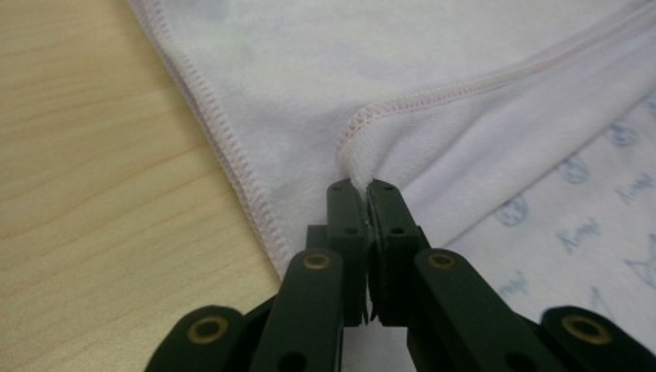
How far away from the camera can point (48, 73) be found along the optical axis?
4.90 inches

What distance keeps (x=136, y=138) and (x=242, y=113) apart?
0.041m

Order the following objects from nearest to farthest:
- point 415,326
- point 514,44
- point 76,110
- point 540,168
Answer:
point 415,326 < point 76,110 < point 540,168 < point 514,44

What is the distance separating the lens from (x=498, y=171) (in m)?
0.162

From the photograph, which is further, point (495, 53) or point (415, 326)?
point (495, 53)

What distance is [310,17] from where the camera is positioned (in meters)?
0.167

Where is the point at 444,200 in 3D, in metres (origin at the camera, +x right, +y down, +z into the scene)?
(0.049, 0.006, 0.141)

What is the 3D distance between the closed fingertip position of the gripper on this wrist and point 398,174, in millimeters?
28

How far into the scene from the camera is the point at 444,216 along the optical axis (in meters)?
0.137

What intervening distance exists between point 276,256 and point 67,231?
0.216ft

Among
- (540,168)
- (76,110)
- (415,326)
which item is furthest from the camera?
(540,168)

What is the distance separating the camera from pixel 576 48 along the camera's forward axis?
0.223 metres

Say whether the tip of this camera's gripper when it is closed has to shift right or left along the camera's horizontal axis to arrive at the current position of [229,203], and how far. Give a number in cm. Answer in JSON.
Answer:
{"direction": "left", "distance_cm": 4.2}

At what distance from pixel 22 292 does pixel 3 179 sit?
0.038 metres

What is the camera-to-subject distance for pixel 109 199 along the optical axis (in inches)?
4.31

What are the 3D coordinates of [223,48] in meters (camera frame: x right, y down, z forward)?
(-0.042, -0.056, 0.135)

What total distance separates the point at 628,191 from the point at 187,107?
0.746ft

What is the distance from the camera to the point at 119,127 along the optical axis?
0.121 m

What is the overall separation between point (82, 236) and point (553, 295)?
183mm

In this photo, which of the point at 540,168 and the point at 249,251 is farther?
the point at 540,168

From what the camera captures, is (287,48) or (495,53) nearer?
(287,48)

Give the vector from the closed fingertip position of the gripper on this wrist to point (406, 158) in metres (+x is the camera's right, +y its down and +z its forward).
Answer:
(0.022, -0.019, 0.024)

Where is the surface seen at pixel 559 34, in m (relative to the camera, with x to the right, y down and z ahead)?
(0.157, -0.103, 0.226)

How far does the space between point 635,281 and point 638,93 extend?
14.3 centimetres

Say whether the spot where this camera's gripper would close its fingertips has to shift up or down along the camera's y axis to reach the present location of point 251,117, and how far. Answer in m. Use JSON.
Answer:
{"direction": "up", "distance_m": 0.032}

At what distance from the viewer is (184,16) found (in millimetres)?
133

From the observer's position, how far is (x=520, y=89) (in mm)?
189
